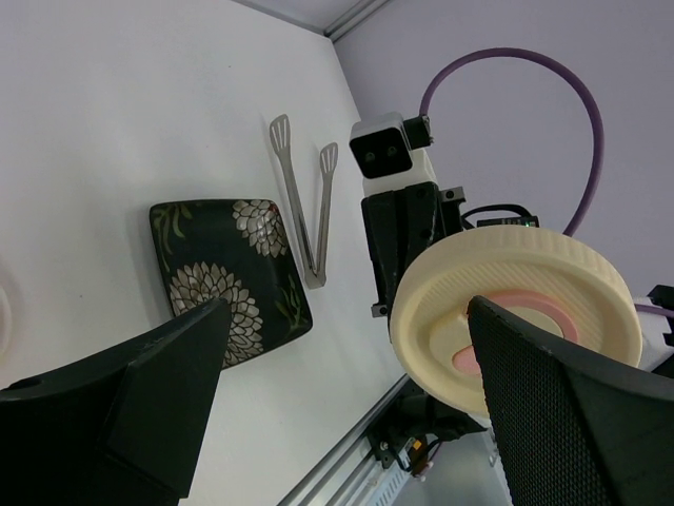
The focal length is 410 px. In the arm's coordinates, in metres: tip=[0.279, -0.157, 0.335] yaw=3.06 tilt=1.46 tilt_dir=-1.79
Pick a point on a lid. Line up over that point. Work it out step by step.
Lid: pixel (495, 285)
Spot straight below the gripper: (55, 405)
Error right in the image ≈ 0.069 m
Error up in the image ≈ 0.024 m
Image right, in the arm's axes = (cos(yaw), sin(yaw)) = (cos(3.06), sin(3.06)) = (-0.997, 0.082)
Image up, in the arm's axes = (-sin(yaw), cos(yaw)) = (-0.082, -0.997)
Move = error right × image right + error up × image up = 0.069 × (-0.997, 0.082) + 0.024 × (-0.082, -0.997) = (-0.071, -0.018) m
New position = tip + move = (0.279, -0.157) + (-0.071, -0.018) = (0.208, -0.175) m
Length of the move = √((-0.071)² + (-0.018)²) = 0.073 m
Already lined up (within 0.02 m)? 0.073 ≥ 0.02, so no
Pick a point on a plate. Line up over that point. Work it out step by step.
Plate: pixel (226, 269)
Spot straight below the gripper: (55, 405)
Error right in the image ≈ 0.131 m
Error up in the image ≈ 0.175 m
Image right, in the arm's axes = (cos(yaw), sin(yaw)) = (cos(3.06), sin(3.06)) = (-0.997, 0.082)
Image up, in the arm's axes = (-sin(yaw), cos(yaw)) = (-0.082, -0.997)
Move = error right × image right + error up × image up = 0.131 × (-0.997, 0.082) + 0.175 × (-0.082, -0.997) = (-0.145, -0.164) m
New position = tip + move = (0.279, -0.157) + (-0.145, -0.164) = (0.134, -0.321) m
Length of the move = √((-0.145)² + (-0.164)²) = 0.219 m
Already lined up (within 0.02 m)? 0.219 ≥ 0.02, so no
